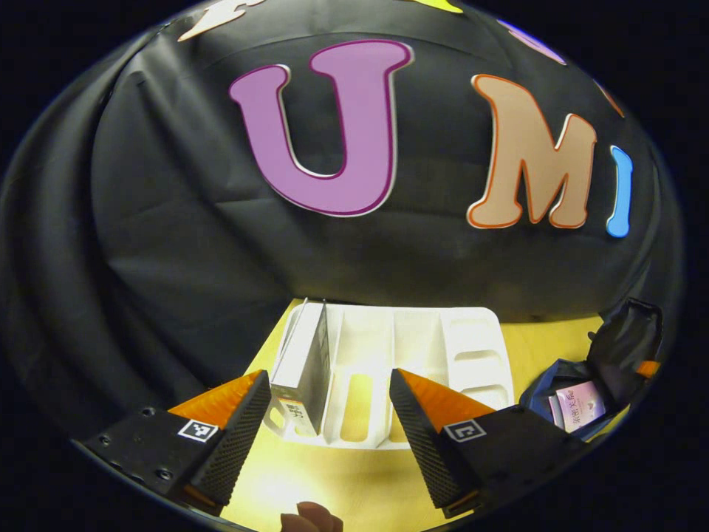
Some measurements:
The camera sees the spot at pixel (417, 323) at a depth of 17.0 inches.
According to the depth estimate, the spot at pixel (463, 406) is 3.6 inches from the camera.
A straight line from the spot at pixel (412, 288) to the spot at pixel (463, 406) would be 16.6 inches long.
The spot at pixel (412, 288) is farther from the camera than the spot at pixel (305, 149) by 6.3 inches.
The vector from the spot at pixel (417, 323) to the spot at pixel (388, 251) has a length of 6.6 inches.
